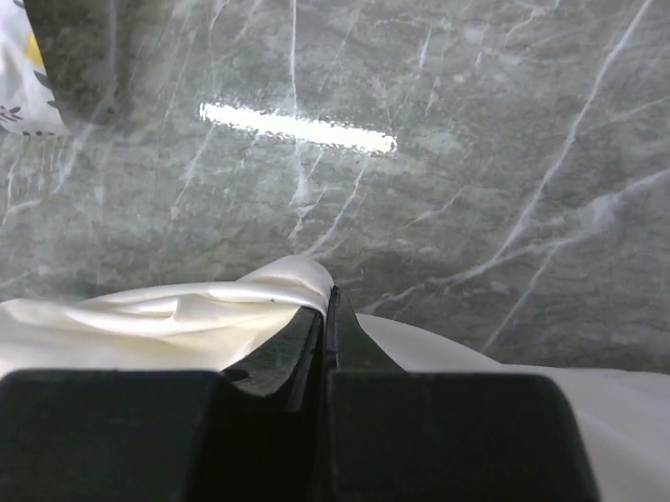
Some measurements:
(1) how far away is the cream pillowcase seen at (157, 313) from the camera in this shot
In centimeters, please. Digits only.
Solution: 20.2
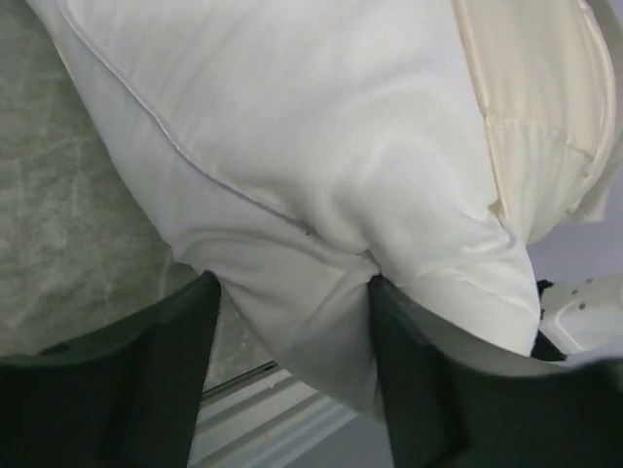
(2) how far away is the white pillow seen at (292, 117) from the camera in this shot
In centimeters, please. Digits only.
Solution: 13.7
